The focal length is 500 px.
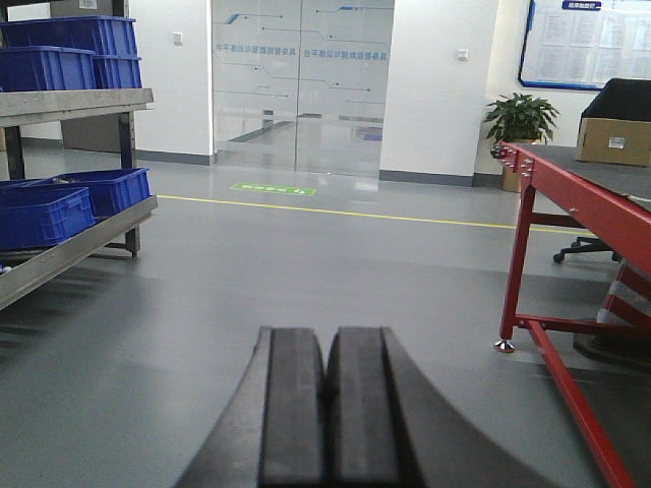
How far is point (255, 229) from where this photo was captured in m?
3.189

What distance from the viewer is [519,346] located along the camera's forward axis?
2.036 m

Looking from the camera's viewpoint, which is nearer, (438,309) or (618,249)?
(618,249)

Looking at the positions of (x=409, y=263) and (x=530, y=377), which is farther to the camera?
(x=409, y=263)

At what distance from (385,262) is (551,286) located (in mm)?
869

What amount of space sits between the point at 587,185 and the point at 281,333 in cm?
127.8

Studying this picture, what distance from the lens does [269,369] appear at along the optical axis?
97mm

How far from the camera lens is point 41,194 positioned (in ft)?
5.705

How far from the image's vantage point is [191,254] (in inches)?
102.81

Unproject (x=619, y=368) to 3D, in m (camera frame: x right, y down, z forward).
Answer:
(1.077, 0.517, 1.863)

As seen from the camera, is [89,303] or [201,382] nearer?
[201,382]

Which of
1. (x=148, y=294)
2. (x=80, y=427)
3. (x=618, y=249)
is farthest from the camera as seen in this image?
(x=148, y=294)

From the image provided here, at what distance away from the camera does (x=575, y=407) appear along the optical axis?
149.1 centimetres

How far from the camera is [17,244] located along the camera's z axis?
161.7cm

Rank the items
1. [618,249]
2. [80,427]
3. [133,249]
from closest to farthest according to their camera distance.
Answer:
1. [618,249]
2. [80,427]
3. [133,249]

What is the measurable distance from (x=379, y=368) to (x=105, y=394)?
5.080 feet

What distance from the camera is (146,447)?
48.70 inches

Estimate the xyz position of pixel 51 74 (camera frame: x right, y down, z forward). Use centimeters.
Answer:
(-85.4, -47.7, 156.7)

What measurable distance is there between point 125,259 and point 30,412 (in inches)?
46.87

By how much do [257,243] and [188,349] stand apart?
1216mm

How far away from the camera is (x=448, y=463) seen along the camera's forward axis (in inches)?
2.80

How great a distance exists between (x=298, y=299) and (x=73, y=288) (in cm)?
95.3

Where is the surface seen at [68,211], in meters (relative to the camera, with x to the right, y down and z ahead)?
(-0.890, -0.056, 1.742)
